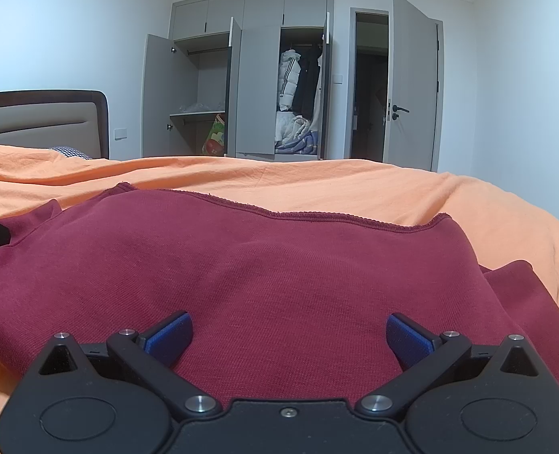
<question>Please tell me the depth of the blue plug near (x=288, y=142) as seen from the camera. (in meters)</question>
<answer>There isn't a blue plug in this view.</answer>
<question>The open grey wardrobe near (x=245, y=89) is how far from the camera (meters)?</question>
<answer>2.70 m</answer>
<question>Where in the image can you see the open room door?</question>
<answer>(x=414, y=85)</answer>
